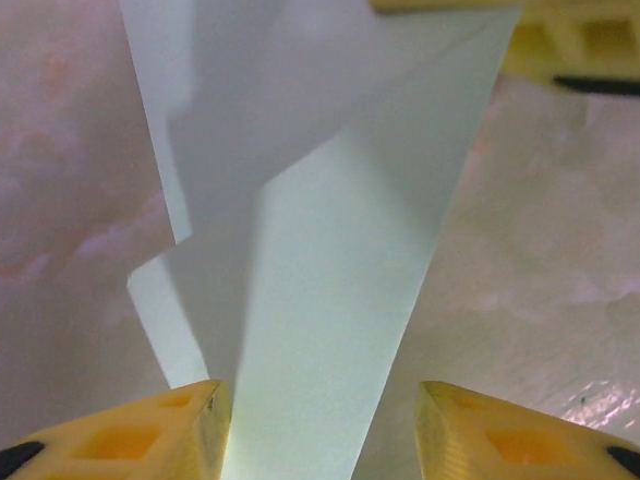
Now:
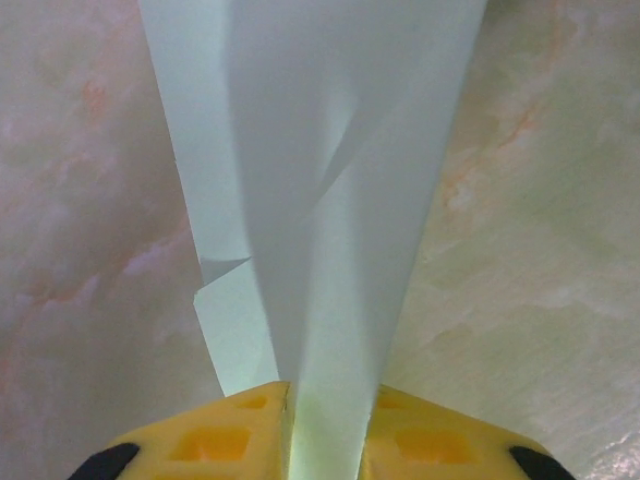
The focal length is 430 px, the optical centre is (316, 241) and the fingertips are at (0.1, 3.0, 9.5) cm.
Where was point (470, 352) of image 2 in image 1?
[411, 349]
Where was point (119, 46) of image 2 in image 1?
[86, 21]
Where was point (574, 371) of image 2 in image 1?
[496, 367]
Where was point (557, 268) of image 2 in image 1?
[490, 277]
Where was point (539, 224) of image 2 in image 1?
[478, 236]
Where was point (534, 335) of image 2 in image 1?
[466, 335]
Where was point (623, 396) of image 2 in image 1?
[533, 389]
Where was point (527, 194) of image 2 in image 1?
[470, 209]
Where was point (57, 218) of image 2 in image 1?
[5, 191]
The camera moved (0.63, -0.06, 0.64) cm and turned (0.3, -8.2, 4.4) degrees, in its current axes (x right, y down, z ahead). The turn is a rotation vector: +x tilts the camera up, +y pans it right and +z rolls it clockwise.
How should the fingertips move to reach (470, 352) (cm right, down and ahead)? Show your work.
Same point in image 1: (411, 349)
Lens distortion: small
Without the rotation = (411, 349) rotated by (-0.3, 8.2, -4.4) degrees = (487, 346)
Disparity in x = 487 - 470 = 17 px
Pixels from centre = 487 - 316 = 171 px
Depth = (focal length * move right - pixels from centre * move ahead) / disparity = (430 * 0.63 - 171 * 0.64) / 17 = (270.9 - 109.44) / 17 = 161.46 / 17 = 9.5 cm
Right of the camera = (x - centre x) * depth / focal length = (470 - 316) * 9.5 / 430 = 3.4 cm
Down from the camera = (y - centre y) * depth / focal length = (352 - 241) * 9.5 / 430 = 2.5 cm
From the fingertips = (right, down, depth) - fingertips = (3.4, 2.5, 9.5) - (0.1, 3.0, 9.5) = (3.3, -0.5, 0.0) cm
Would the fingertips close on that exact spot? maybe
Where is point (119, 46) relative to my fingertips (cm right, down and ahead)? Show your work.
Same point in image 1: (86, 21)
Lens distortion: small
Without the rotation = (86, 21) rotated by (-0.3, 8.2, -4.4) degrees = (146, 53)
Disparity in x = 146 - 119 = 27 px
Pixels from centre = 146 - 316 = -170 px
Depth = (focal length * move right - pixels from centre * move ahead) / disparity = (430 * 0.63 - (-170) * 0.64) / 27 = (270.9 - (-108.8)) / 27 = 379.7 / 27 = 14.1 cm
Right of the camera = (x - centre x) * depth / focal length = (119 - 316) * 14.1 / 430 = -6.5 cm
Down from the camera = (y - centre y) * depth / focal length = (46 - 241) * 14.1 / 430 = -6.4 cm
From the fingertips = (right, down, depth) - fingertips = (-6.5, -6.4, 14.1) - (0.1, 3.0, 9.5) = (-6.6, -9.4, 4.6) cm
Would the fingertips close on that exact spot? no
